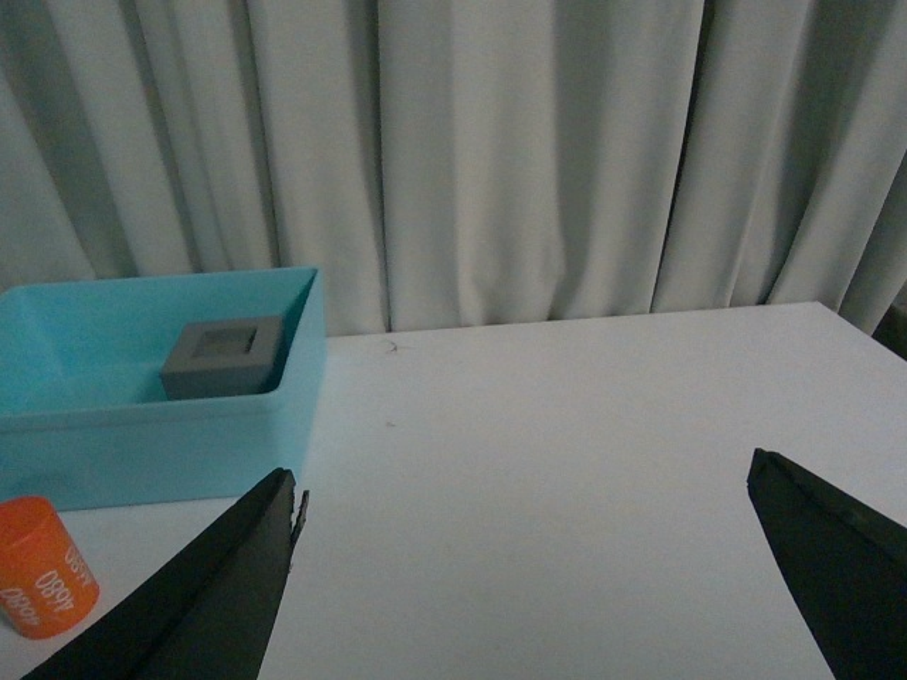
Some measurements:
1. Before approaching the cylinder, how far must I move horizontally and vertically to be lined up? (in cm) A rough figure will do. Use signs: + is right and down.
[-26, 22]
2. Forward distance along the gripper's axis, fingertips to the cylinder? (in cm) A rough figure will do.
15
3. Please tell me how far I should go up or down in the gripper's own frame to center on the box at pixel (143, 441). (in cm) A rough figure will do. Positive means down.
20
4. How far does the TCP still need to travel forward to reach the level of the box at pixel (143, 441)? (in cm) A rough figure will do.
25
